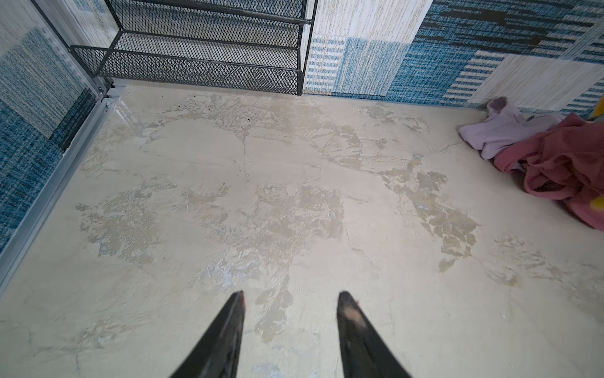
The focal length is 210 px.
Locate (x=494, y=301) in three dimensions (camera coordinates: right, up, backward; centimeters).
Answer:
(28.9, -15.6, -29.9)

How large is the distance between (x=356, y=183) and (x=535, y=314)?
293mm

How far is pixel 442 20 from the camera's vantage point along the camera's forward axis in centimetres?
38.8

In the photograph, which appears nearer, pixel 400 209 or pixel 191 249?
pixel 191 249

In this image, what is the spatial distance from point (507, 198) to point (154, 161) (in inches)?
24.72

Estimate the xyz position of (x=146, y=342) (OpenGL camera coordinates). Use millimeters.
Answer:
(-164, -169, -240)

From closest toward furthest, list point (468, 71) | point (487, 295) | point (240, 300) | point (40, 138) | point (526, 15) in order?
point (240, 300) → point (487, 295) → point (40, 138) → point (526, 15) → point (468, 71)

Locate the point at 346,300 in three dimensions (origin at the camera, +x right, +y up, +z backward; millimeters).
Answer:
(24, -48, -93)

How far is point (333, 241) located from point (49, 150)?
515 mm

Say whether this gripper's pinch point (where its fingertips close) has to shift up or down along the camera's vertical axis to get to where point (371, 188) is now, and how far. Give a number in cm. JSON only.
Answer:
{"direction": "up", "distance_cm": 4.2}

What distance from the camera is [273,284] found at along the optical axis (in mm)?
282

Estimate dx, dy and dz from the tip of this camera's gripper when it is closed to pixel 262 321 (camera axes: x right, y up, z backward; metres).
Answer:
(-0.034, -0.108, -0.167)

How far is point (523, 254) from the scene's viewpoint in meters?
0.336

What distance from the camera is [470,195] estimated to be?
38.2 centimetres

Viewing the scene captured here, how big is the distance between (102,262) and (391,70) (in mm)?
598

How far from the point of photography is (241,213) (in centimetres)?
32.6

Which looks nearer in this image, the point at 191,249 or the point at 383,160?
the point at 191,249

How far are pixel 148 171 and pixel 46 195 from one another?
16.7 centimetres

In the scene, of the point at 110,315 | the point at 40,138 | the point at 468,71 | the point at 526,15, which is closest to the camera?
the point at 110,315

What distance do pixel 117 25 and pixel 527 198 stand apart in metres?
0.792

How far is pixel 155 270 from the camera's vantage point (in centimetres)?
27.7

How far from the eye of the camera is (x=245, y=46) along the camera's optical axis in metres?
0.400

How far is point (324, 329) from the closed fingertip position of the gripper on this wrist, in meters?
0.211

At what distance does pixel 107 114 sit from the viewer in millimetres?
398

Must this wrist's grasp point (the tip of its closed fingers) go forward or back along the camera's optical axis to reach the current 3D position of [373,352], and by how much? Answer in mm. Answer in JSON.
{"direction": "back", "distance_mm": 28}

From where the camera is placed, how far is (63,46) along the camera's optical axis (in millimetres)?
386
